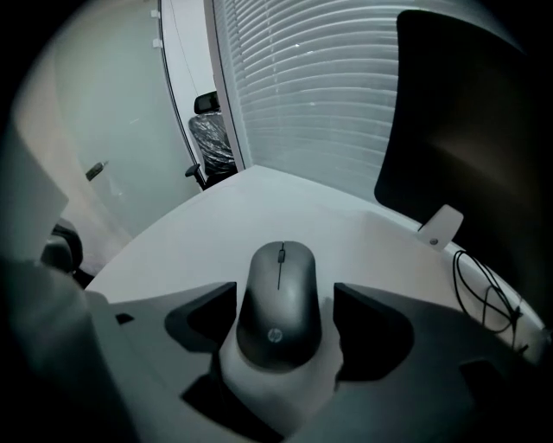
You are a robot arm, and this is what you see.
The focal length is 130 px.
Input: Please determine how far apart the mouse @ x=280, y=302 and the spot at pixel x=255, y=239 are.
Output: Approx. 3.6 inches
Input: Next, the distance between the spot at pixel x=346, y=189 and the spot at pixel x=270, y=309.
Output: Approx. 8.3 inches
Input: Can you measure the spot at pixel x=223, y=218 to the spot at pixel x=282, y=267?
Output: Approx. 5.4 inches
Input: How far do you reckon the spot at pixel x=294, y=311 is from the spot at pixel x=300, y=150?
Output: Approx. 10.2 inches
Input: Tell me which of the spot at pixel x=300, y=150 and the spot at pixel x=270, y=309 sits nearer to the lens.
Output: The spot at pixel x=270, y=309
